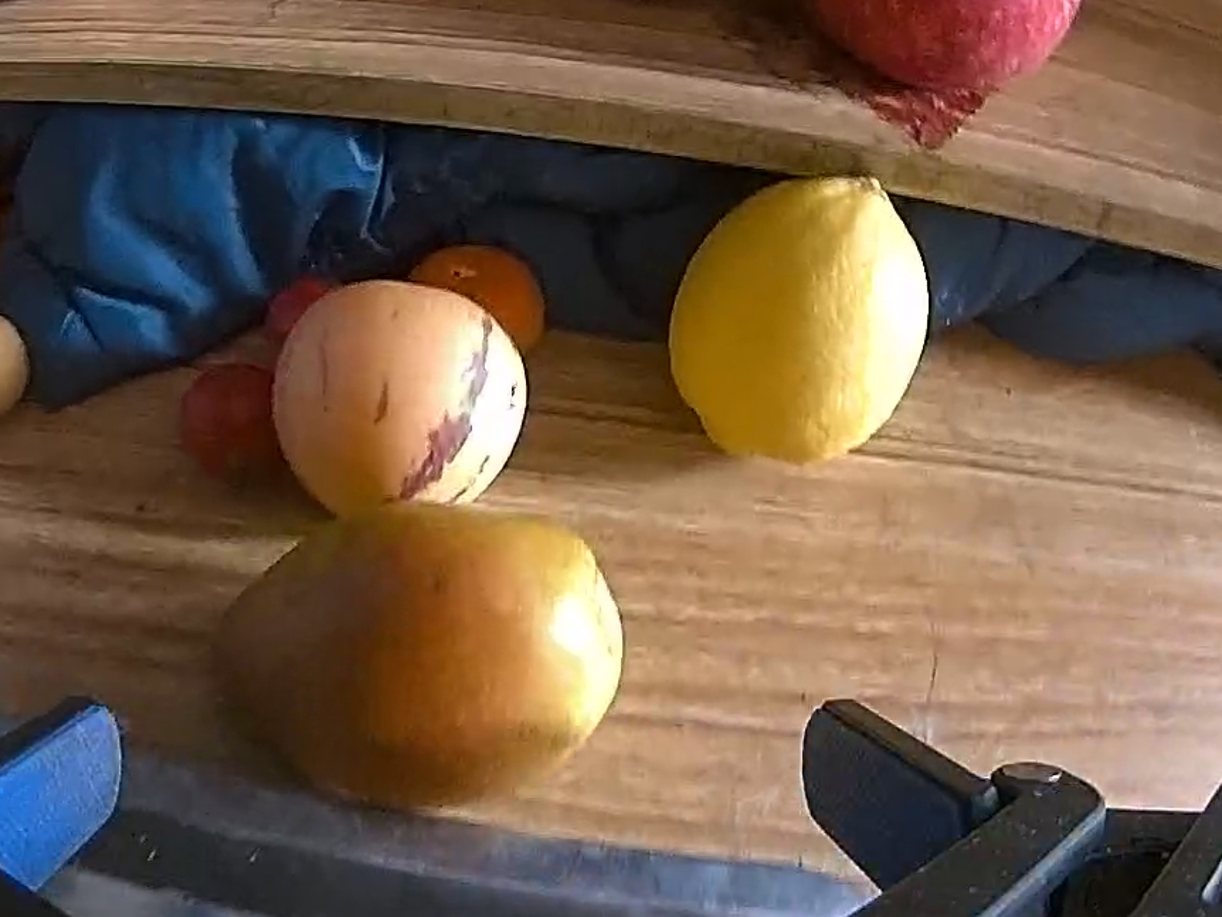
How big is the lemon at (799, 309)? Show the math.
True span ~ 5.8 cm
Endpoints: (799, 180), (799, 462)
Span in the image = 462 - 180 = 282 px
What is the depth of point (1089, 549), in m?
0.222
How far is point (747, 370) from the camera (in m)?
0.206
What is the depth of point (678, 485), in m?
0.230
